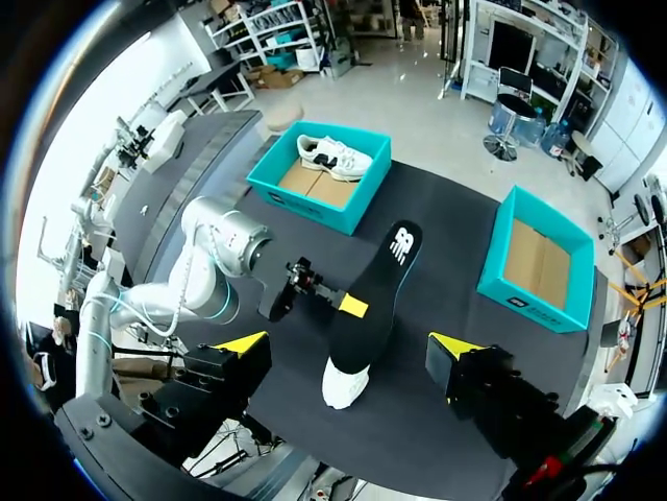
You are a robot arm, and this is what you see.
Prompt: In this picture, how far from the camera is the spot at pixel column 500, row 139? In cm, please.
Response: 151.1 centimeters.

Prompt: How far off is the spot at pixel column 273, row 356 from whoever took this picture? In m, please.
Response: 0.563 meters.

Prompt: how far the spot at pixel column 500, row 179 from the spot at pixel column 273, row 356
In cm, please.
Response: 203.2 centimeters.

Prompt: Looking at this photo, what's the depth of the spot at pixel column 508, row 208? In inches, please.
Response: 19.0 inches.

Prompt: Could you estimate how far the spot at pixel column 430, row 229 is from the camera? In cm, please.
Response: 61.1 centimeters.

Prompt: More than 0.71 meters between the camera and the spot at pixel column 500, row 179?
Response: Yes.

